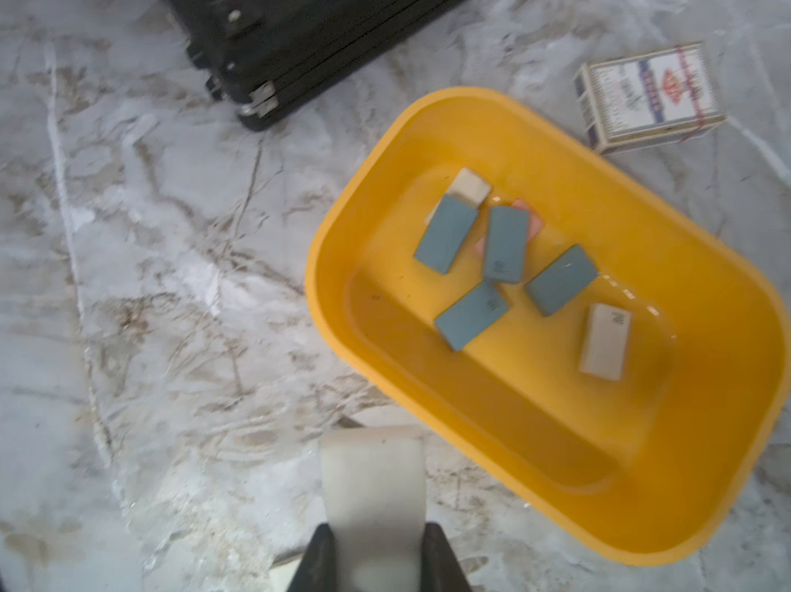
distance between the yellow box @ (547, 425) and the desk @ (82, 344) = 31.6 centimeters.
the desk or the white eraser farther away = The desk.
width (the yellow box) = 16.2 centimeters.
